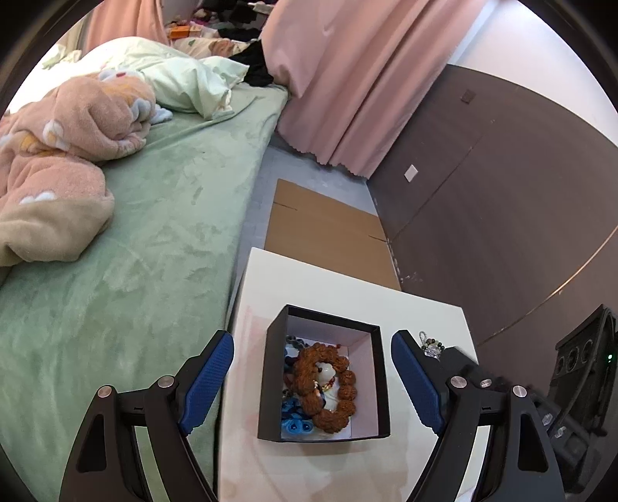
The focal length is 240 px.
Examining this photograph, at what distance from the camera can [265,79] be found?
35.42 inches

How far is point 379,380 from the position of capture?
0.659ft

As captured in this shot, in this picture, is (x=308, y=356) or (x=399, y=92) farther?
(x=399, y=92)

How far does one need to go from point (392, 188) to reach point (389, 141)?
0.36 meters

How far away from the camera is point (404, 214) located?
48.28 inches

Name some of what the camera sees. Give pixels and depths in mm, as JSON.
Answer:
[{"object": "black box", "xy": [270, 386], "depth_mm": 178}]

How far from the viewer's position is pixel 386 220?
1377 mm

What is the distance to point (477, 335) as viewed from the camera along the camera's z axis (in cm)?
65.8

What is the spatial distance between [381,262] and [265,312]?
3.302 feet

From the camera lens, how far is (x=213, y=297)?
0.791ft

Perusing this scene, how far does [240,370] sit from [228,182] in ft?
1.00

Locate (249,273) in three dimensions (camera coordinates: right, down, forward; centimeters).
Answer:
(-7.2, 0.6, 27.5)

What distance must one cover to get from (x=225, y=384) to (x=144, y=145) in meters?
0.43

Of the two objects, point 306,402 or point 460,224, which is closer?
point 306,402

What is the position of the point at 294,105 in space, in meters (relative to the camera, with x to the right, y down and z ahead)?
(-0.102, -0.998, 1.213)

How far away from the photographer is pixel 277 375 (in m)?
0.17

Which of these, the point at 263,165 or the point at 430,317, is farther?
the point at 263,165

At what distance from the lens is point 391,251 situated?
1261 mm
